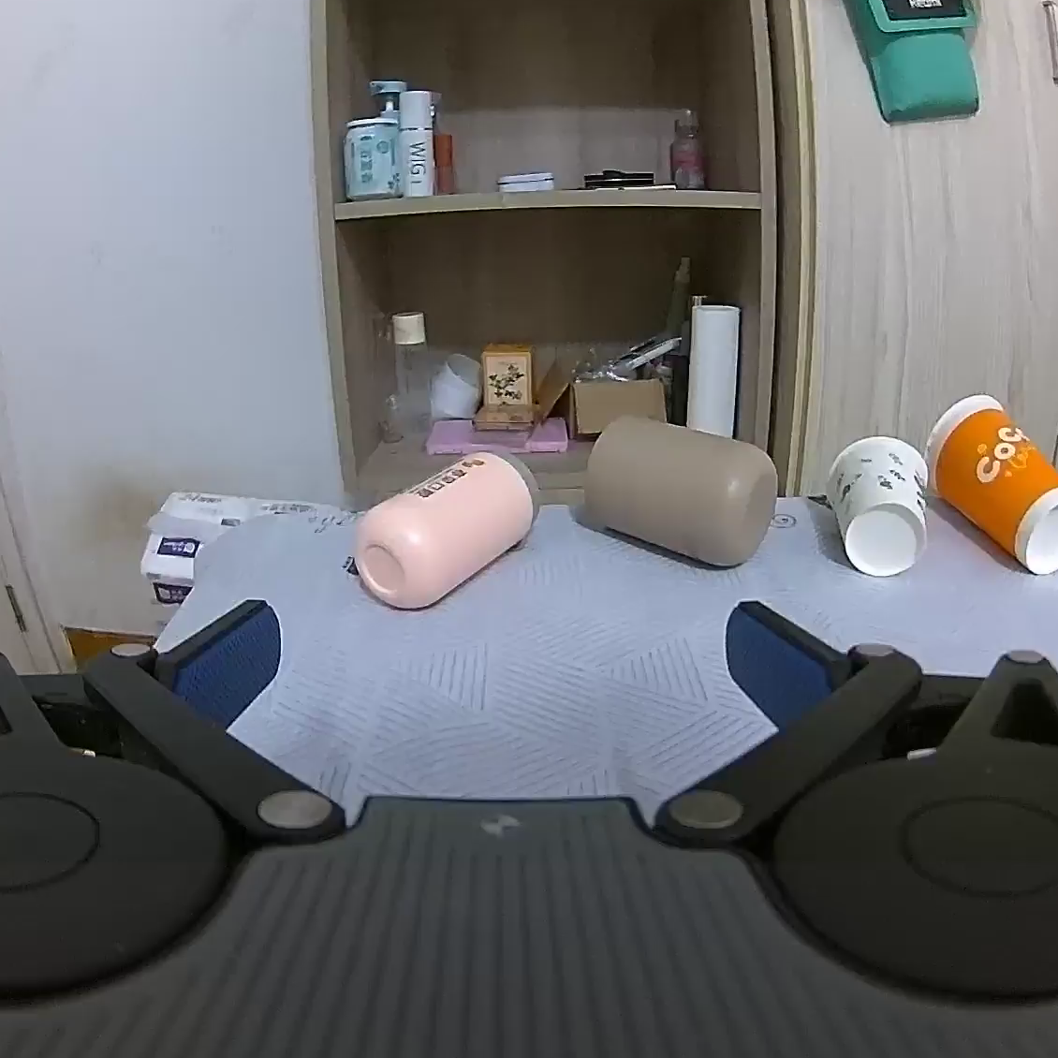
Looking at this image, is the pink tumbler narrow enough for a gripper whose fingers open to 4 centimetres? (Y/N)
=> N.
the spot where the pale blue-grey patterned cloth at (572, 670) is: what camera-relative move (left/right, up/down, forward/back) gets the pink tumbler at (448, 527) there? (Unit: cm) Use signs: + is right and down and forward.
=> (6.2, 6.4, -5.0)
